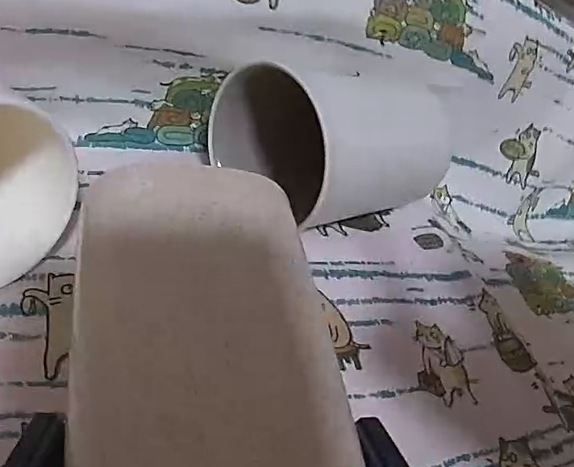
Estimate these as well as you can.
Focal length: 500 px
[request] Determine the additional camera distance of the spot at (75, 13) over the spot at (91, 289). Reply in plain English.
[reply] The spot at (75, 13) is more remote from the camera than the spot at (91, 289) by 91 mm.
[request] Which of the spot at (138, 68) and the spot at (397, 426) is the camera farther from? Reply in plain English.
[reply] As for the spot at (138, 68) and the spot at (397, 426), the farther away is the spot at (138, 68).
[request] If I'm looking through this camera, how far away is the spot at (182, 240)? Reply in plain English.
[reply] The spot at (182, 240) sits 123 mm from the camera.
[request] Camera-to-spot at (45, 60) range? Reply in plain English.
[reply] Looking through the camera, the spot at (45, 60) is about 214 mm away.
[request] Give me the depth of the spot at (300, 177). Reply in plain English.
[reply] The depth of the spot at (300, 177) is 272 mm.
